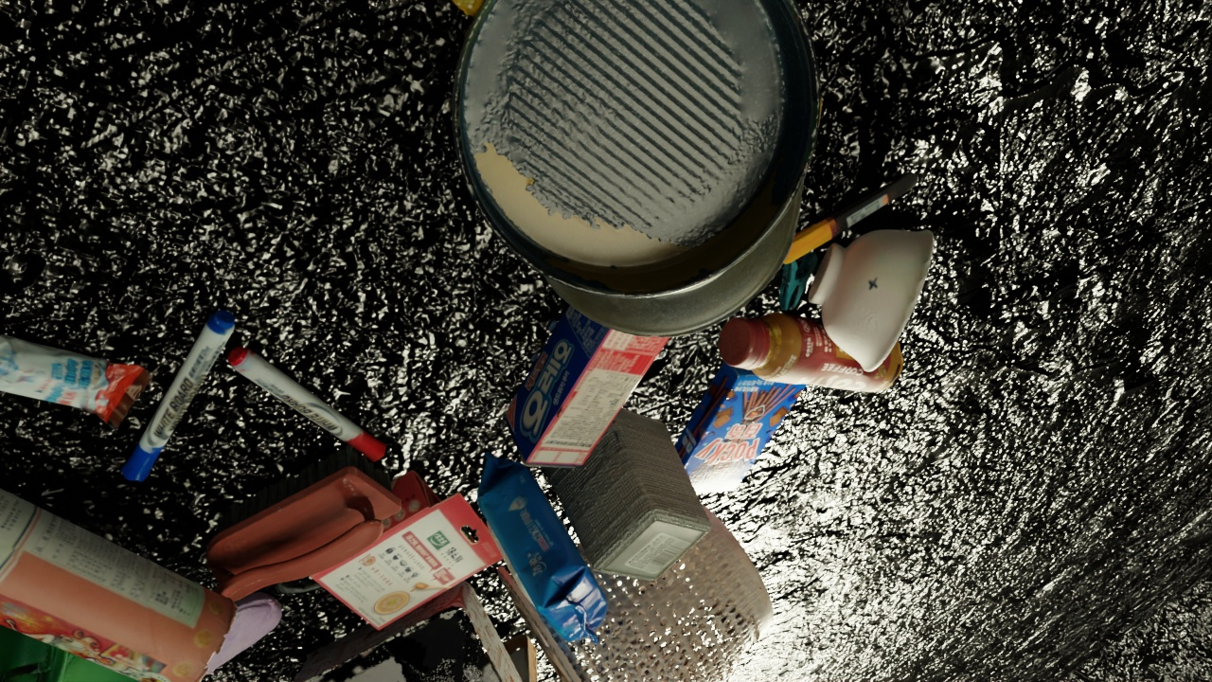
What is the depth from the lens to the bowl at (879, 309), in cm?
67.8
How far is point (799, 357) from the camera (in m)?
0.703
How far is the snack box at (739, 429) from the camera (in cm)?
79.5
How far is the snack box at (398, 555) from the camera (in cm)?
70.5
